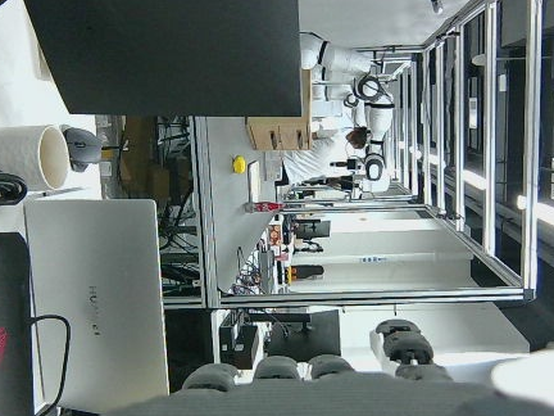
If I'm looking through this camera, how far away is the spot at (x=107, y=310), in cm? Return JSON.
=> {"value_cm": 84.7}
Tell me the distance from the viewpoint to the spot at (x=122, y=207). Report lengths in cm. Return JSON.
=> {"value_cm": 80.4}
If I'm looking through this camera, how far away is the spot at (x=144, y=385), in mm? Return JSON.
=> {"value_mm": 863}
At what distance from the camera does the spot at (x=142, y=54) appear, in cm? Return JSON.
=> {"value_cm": 76.0}
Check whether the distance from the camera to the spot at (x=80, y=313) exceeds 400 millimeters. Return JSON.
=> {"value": true}
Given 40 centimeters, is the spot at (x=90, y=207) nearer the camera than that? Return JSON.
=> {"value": false}
